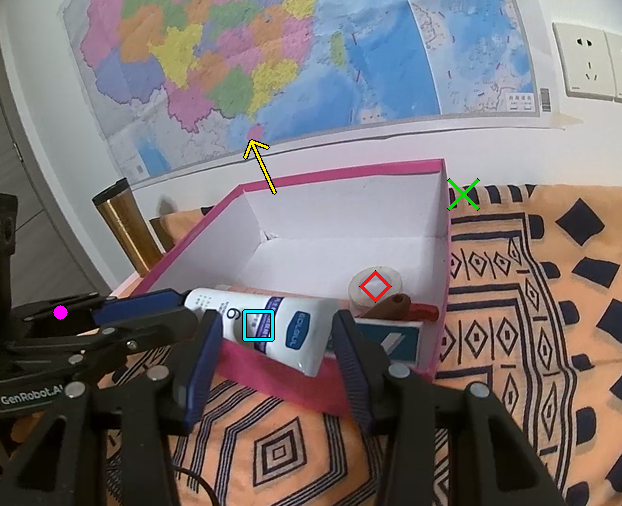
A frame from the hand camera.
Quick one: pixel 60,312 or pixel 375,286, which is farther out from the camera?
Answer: pixel 375,286
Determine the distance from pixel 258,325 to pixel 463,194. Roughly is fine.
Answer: around 0.29 metres
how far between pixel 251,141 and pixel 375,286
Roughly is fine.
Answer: around 0.29 metres
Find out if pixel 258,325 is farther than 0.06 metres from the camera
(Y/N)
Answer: Y
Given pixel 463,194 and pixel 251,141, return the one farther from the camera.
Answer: pixel 251,141
